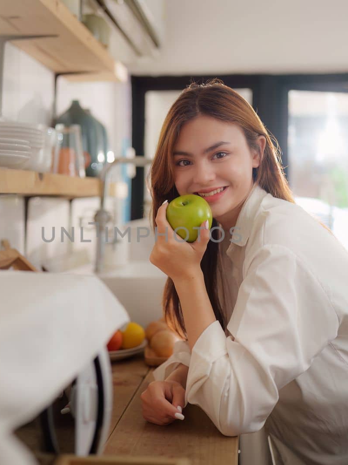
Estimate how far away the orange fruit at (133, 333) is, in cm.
158.1
